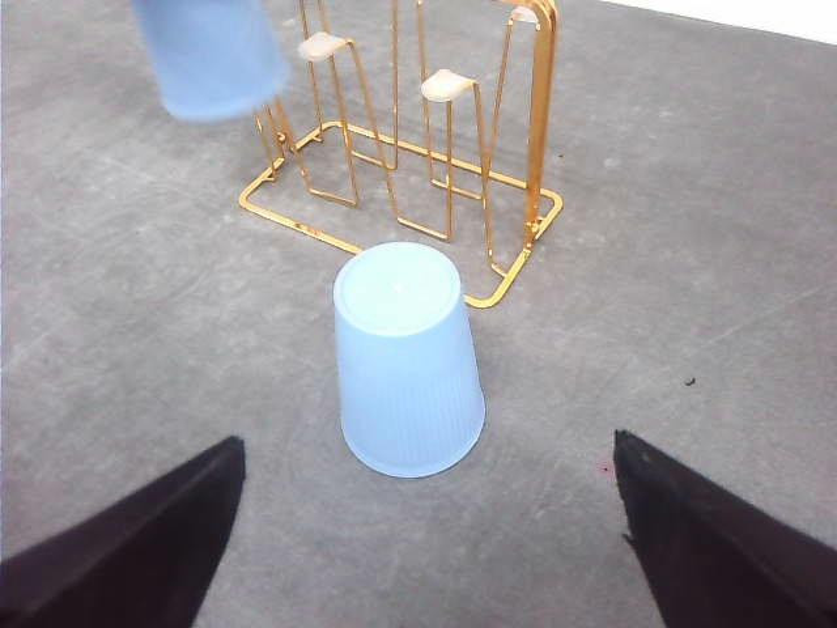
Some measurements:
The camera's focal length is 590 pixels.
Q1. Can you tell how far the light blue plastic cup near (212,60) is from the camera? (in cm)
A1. 34.9 cm

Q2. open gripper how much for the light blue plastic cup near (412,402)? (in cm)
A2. 6.6 cm

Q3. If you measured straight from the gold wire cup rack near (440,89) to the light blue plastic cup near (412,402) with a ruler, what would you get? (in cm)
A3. 15.8 cm

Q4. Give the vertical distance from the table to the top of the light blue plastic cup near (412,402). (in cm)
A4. 10.5 cm

